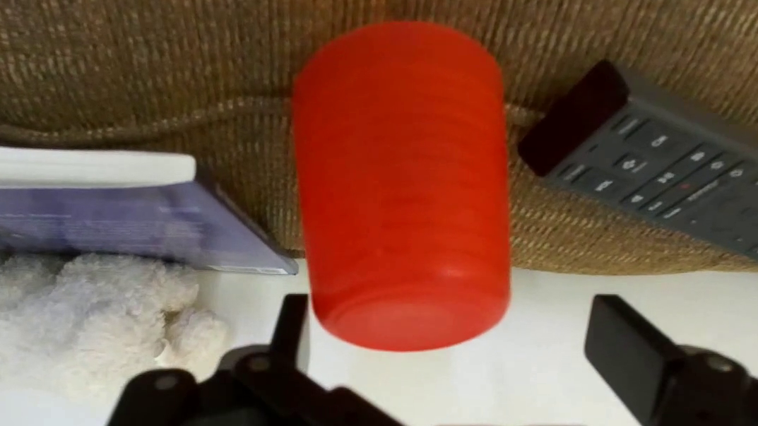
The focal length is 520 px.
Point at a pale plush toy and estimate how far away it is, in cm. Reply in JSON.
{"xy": [73, 323], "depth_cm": 25.6}
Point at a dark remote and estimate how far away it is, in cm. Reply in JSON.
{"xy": [629, 147], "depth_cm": 17.4}
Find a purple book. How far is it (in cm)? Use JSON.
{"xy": [29, 200], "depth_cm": 16.8}
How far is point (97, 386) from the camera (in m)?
0.27
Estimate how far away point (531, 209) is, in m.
0.23
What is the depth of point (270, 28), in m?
0.17
